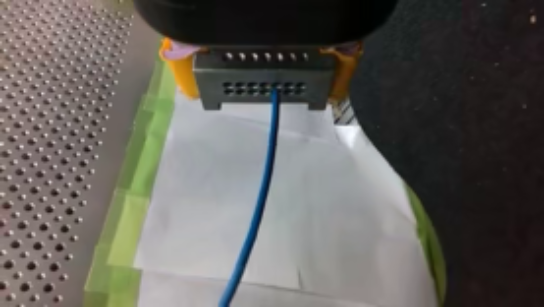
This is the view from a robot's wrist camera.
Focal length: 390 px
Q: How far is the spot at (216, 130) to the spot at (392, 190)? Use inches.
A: They're about 11.2 inches apart.
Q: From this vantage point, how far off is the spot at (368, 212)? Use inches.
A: It's 21.9 inches away.
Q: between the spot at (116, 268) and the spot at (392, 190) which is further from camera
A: The farther one is the spot at (392, 190).
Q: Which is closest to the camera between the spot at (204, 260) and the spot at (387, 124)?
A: The spot at (204, 260) is closest.
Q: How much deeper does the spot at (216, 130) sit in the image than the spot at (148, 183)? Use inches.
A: 3.3 inches more distance.
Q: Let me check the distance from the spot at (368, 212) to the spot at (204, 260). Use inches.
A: They're about 9.8 inches apart.
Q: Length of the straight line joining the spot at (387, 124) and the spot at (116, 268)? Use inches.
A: Roughly 16.0 inches.
